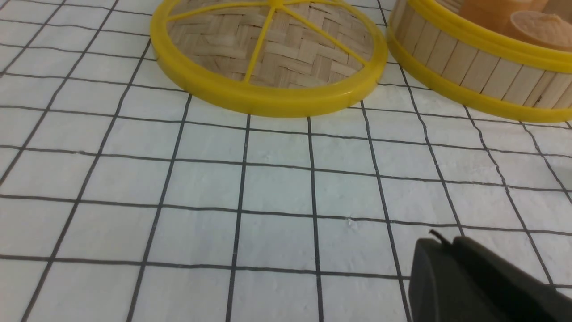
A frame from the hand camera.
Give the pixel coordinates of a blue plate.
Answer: I don't see a blue plate.
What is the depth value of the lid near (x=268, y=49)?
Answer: That's 332mm.
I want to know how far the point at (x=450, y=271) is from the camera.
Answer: I'd estimate 96mm.
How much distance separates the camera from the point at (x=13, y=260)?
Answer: 211mm from the camera.
